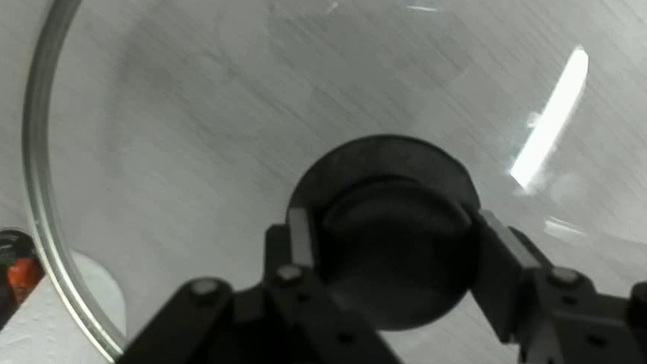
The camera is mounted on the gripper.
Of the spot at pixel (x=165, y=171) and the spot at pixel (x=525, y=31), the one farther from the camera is the spot at pixel (x=165, y=171).
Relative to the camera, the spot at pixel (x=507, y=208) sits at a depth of 335 mm.
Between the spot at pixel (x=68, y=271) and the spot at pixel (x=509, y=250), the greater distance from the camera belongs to the spot at pixel (x=68, y=271).
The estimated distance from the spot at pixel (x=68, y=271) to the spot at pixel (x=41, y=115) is 62 mm.
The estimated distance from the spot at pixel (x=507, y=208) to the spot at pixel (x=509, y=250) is 201 mm.
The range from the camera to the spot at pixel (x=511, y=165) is 322 mm.
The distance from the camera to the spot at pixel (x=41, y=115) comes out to 190 mm.
